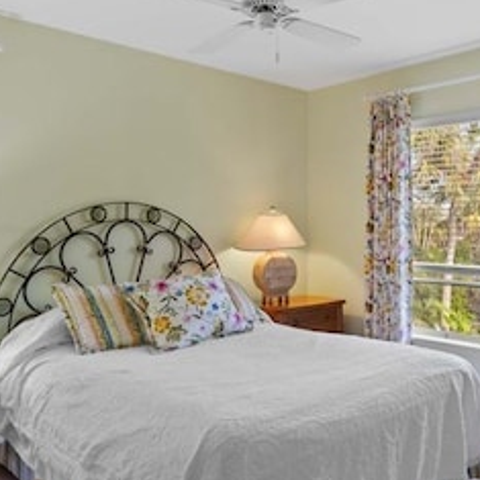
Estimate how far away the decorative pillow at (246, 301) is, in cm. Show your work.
Edges: (226, 276), (261, 325)
Actual size ~ 38.7 cm
Size in pixels = sqrt((261 - 226)**2 + (325 - 276)**2) = 60 px
Focal length ~ 560 px
Depth = focal length * actual size / size in pixels = 560 * 38.7 / 60 = 361.2 cm
